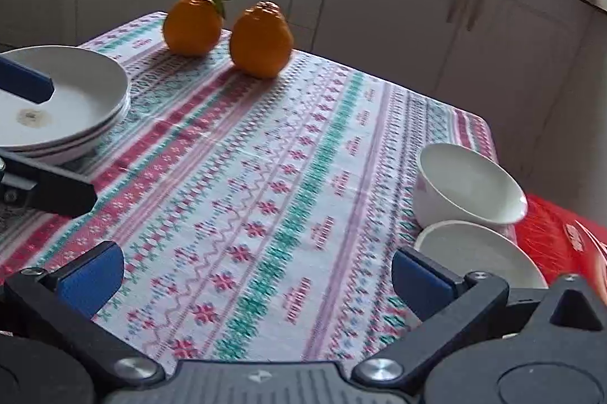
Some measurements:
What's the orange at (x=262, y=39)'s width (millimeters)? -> The orange at (x=262, y=39): about 76mm.
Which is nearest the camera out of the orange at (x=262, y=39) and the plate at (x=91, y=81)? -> The plate is in front.
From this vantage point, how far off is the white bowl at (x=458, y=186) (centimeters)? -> I'd say 36.6cm.
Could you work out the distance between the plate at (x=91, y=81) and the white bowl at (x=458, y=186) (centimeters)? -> I'd say 37.7cm.
